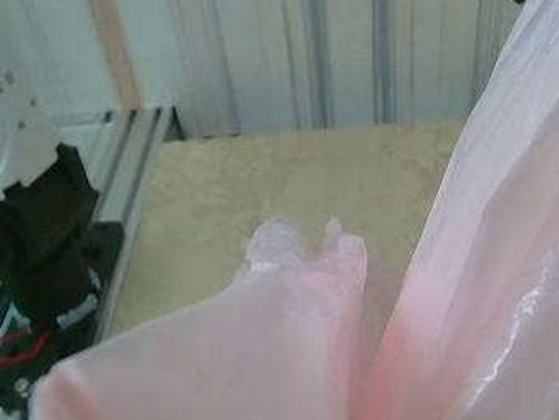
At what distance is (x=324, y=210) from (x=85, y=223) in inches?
8.44

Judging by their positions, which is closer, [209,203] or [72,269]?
[72,269]

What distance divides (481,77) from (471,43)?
45mm

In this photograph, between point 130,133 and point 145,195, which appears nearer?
point 145,195

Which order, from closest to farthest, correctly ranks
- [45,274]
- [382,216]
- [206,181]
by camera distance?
[45,274], [382,216], [206,181]

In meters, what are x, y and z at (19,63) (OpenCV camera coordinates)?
(-0.163, -0.091, 0.434)

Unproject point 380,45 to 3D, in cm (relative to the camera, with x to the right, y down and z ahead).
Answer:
(11.5, -18.4, 74.3)

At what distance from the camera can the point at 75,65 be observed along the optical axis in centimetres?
77.6

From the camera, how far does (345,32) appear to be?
736 mm

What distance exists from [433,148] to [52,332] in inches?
15.83

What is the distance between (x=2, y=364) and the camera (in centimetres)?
49.4

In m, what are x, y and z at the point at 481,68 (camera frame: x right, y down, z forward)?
(0.235, -0.163, 0.755)

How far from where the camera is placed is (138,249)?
23.72 inches

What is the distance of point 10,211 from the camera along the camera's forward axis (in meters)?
0.447

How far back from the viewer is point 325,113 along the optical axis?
79.9 cm

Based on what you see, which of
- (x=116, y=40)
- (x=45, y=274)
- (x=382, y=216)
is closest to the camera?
(x=45, y=274)

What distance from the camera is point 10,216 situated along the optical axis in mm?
449

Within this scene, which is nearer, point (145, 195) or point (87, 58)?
point (145, 195)

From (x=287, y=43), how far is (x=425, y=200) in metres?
0.258

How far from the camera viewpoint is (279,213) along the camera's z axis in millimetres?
618

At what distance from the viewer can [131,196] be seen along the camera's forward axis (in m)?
0.667

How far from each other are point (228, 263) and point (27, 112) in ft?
0.682

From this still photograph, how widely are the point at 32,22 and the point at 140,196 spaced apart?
0.243m
